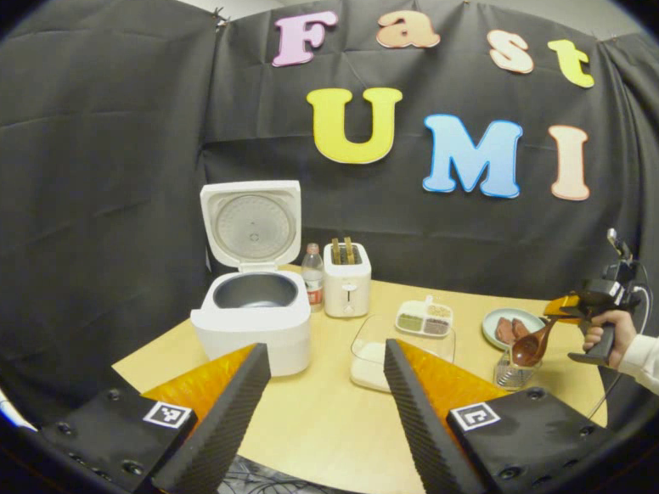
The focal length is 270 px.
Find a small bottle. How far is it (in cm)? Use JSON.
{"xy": [313, 277], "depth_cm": 77.8}
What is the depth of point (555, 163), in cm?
70.3
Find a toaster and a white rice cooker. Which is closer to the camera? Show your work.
Toaster: pixel (346, 280), depth ~ 72.4 cm
White rice cooker: pixel (253, 318), depth ~ 48.6 cm
Depths: 48.6 < 72.4
Closer to the camera: white rice cooker
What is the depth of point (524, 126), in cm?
72.0
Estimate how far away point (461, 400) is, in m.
0.07
